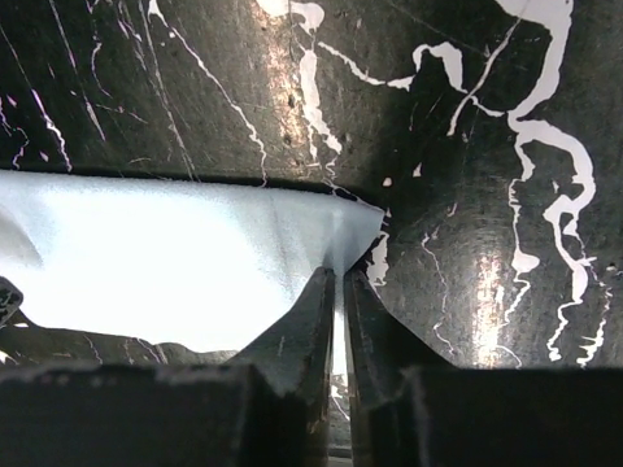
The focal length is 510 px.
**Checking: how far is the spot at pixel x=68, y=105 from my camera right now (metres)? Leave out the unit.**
0.138

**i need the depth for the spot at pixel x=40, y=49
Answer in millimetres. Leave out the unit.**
129

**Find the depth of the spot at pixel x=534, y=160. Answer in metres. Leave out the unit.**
0.115

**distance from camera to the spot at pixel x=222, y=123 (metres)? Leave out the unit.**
0.130

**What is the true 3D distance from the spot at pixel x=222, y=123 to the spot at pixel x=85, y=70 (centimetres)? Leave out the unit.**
3.7

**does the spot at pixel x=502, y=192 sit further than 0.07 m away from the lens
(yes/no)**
yes

